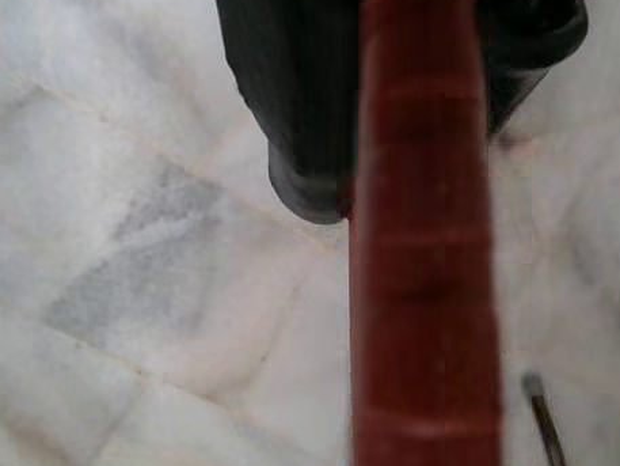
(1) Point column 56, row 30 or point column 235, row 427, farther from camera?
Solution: Point column 235, row 427
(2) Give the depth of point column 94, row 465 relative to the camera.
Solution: 0.690 m
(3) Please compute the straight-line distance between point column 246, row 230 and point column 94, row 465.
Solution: 0.357 m
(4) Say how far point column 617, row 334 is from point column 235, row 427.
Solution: 0.518 m
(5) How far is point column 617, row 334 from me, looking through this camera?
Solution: 0.684 m
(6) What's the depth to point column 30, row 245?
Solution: 0.634 m
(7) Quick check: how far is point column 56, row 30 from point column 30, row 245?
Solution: 0.233 m
